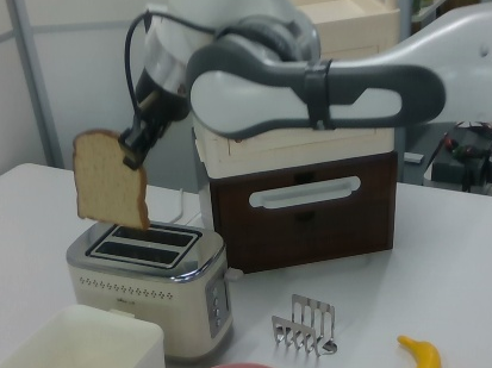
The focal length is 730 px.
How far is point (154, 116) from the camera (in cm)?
89.6
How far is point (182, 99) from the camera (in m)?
0.87
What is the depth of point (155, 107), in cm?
88.6
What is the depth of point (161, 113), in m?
0.89
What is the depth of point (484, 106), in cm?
66.0
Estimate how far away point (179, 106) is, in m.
0.88
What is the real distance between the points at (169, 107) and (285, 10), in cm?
19.5
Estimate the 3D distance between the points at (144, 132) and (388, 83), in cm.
36.4
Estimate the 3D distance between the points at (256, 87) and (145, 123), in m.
0.25
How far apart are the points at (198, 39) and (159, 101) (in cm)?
11.2
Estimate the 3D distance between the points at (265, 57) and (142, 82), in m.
0.23
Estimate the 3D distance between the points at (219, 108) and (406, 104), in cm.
18.0
